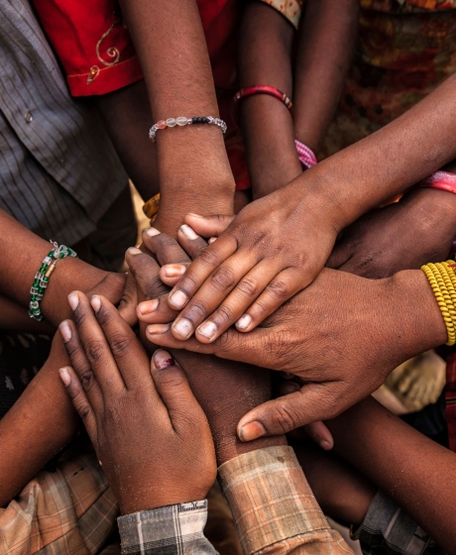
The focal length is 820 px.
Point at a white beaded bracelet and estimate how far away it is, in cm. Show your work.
Position in the image: (182, 123)
Endpoints: (149, 130), (222, 120)
Size in pixels = √((222 - 149)² + (130 - 120)²) = 74 px
Actual size ≈ 5.6 cm
Distance = focal length × actual size / size in pixels = 820 × 5.6 / 74 = 62.1 cm
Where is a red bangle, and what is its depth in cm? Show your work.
Position in the image: (264, 91)
Endpoints: (238, 91), (290, 100)
Size in pixels = √((290 - 238)² + (100 - 91)²) = 53 px
Actual size ≈ 4.5 cm
Distance = focal length × actual size / size in pixels = 820 × 4.5 / 53 = 69.6 cm
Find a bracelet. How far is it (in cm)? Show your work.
Position in the image: (46, 277)
Endpoints: (29, 315), (60, 245)
Size in pixels = √((60 - 29)² + (315 - 245)²) = 77 px
Actual size ≈ 5.9 cm
Distance = focal length × actual size / size in pixels = 820 × 5.9 / 77 = 62.8 cm
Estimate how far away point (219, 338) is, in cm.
55.0
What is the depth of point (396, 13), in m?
0.755
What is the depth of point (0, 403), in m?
0.630
